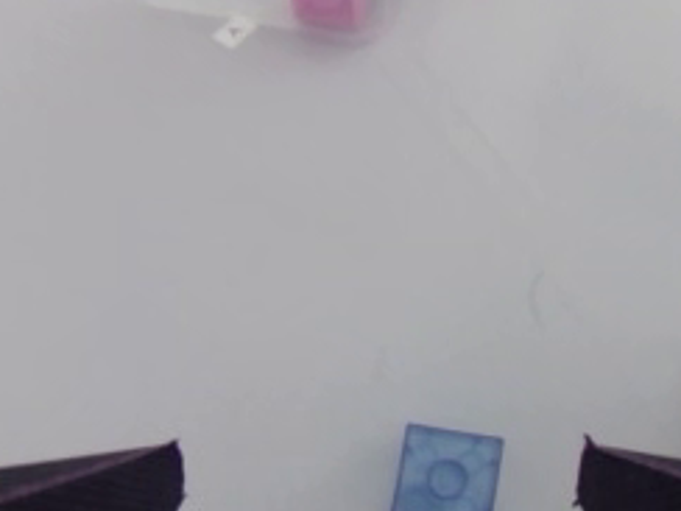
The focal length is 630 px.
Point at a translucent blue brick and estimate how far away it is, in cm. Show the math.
Position in the image: (450, 459)
Opposite edges: (400, 471), (494, 486)
Apparent span = sqrt((494 - 400)^2 + (486 - 471)^2) = 95 px
True span ≈ 3.0 cm
Distance from the camera = focal length * true span / apparent span = 630 * 3.0 / 95 = 19.9 cm
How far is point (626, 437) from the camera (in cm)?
21.2
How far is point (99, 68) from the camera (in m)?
0.283
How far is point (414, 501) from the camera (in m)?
0.189
